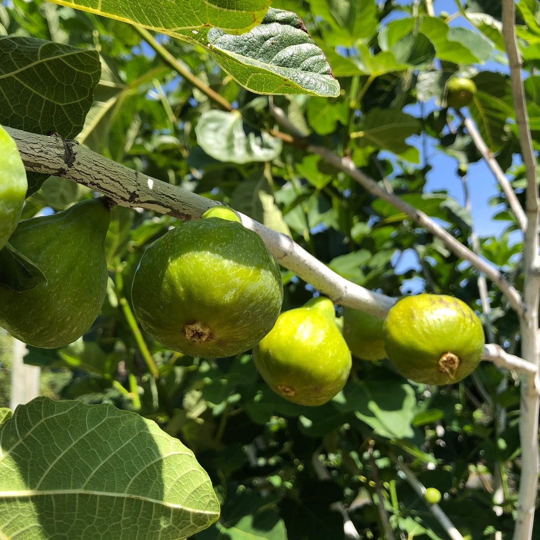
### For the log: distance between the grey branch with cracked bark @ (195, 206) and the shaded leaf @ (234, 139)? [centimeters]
~19.0 cm

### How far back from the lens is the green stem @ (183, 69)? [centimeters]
~34.2 cm

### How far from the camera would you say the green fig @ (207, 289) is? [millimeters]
~173 mm

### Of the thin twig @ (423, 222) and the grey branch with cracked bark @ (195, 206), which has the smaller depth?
The grey branch with cracked bark

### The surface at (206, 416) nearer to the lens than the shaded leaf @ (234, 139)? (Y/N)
N

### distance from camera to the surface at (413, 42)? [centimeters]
~32.7 cm

